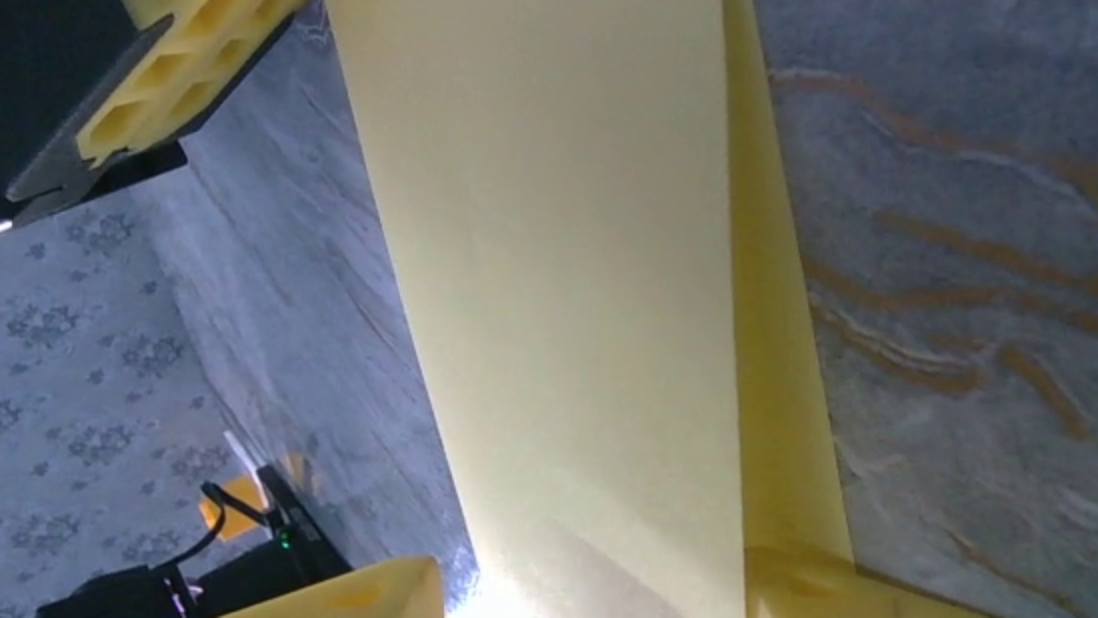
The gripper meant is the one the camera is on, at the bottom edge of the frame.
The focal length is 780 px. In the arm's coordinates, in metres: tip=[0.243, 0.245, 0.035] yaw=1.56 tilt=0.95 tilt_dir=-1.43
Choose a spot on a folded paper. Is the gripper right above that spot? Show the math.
Folded paper: at (555, 213)
Where the gripper would land: (705, 511)
Offset right in the image ≈ -0.031 m
Offset up in the image ≈ 0.032 m
Image right, in the arm's axes = (cos(yaw), sin(yaw)) = (cos(1.56), sin(1.56)) = (0.011, 1.000)
Image up, in the arm's axes = (-sin(yaw), cos(yaw)) = (-1.000, 0.011)
Move = offset right * image right + offset up * image up = -0.031 * (0.011, 1.000) + 0.032 * (-1.000, 0.011) = (-0.032, -0.031) m
Goal = tip + move = (0.243, 0.245) + (-0.032, -0.031) = (0.211, 0.214) m
Length of the move = sqrt((-0.032)^2 + (-0.031)^2) = 0.045 m
Lined up (within 0.02 m)? 0.045 >= 0.02, so no
